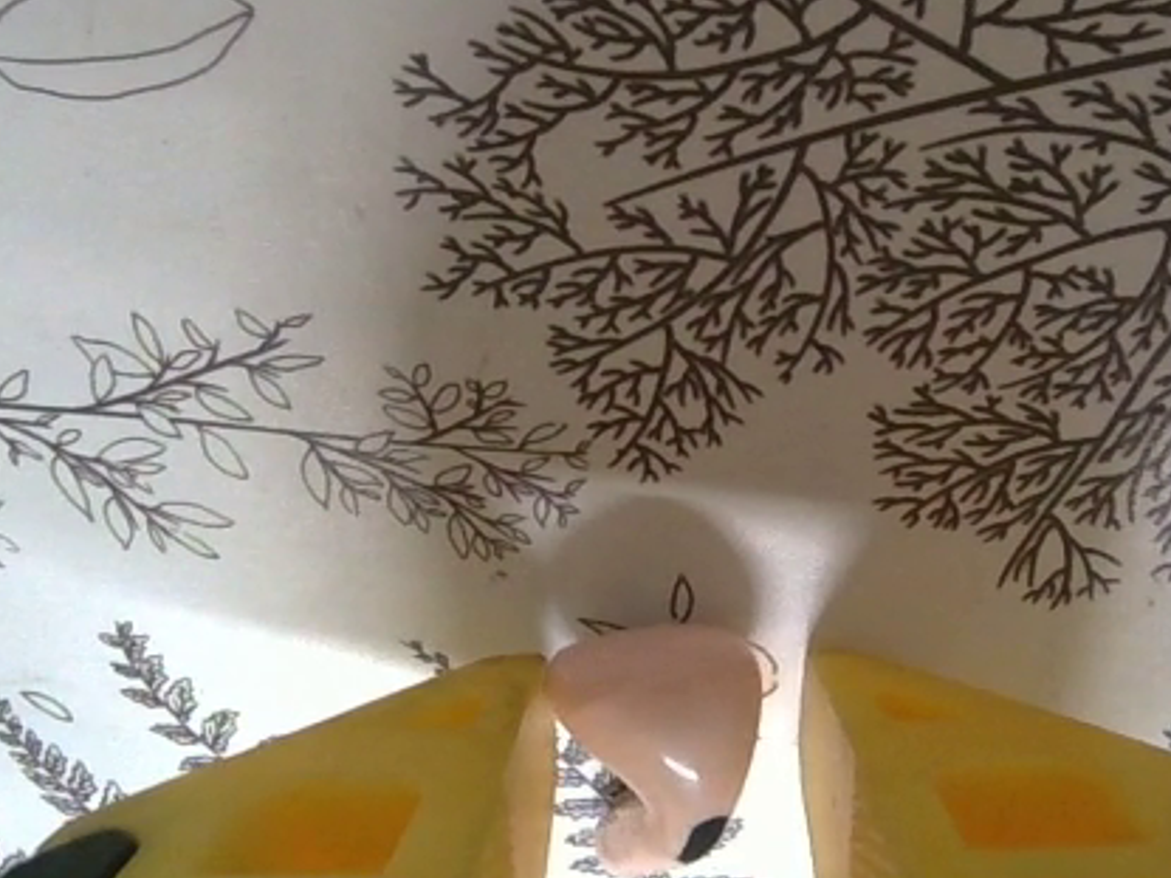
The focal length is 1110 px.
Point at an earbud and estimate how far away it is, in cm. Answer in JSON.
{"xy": [664, 698], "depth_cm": 8.4}
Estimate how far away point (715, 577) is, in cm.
8.8
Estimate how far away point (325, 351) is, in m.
0.083
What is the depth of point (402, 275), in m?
0.079
